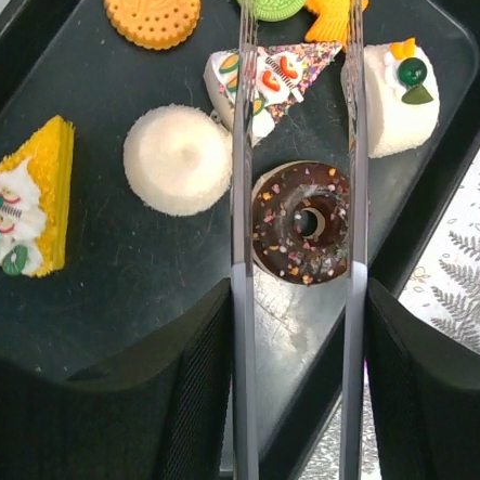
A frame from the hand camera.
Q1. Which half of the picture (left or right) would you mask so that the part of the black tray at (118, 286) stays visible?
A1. Right.

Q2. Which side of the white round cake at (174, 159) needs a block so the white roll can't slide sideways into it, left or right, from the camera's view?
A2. Right.

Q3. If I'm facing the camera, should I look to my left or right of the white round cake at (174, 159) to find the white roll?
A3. Left.

